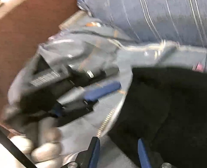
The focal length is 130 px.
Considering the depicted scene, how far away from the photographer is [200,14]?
0.247m

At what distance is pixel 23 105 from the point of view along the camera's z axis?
0.497 feet

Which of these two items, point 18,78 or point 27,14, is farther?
point 27,14

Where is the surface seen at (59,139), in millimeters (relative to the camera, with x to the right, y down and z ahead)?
(-62, 72, 160)

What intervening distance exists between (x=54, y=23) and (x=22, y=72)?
0.530 metres

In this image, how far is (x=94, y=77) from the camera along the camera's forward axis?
0.182 m

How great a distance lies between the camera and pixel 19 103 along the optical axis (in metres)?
0.148

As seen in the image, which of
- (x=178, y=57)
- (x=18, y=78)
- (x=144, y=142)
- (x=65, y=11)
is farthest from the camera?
(x=65, y=11)

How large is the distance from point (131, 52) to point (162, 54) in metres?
0.131

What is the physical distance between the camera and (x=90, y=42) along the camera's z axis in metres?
0.442

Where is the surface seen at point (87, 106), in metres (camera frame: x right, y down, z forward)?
(-0.027, 0.038, 0.226)

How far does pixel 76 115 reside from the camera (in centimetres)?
22.4

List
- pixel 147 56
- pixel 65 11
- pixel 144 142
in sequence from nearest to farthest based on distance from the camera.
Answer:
pixel 144 142, pixel 147 56, pixel 65 11

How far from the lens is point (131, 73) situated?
1.096 ft

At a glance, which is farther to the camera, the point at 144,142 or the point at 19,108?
the point at 19,108

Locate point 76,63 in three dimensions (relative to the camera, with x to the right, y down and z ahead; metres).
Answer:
(-0.088, -0.070, 0.424)

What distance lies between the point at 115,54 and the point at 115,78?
0.134 metres

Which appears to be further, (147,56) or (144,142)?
(147,56)

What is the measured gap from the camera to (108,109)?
0.911 ft

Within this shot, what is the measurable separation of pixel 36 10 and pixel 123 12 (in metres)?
0.442

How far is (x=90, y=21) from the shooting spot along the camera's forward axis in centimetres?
53.4

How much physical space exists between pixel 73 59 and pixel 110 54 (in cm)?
12.7

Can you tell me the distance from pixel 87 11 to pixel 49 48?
0.931 ft
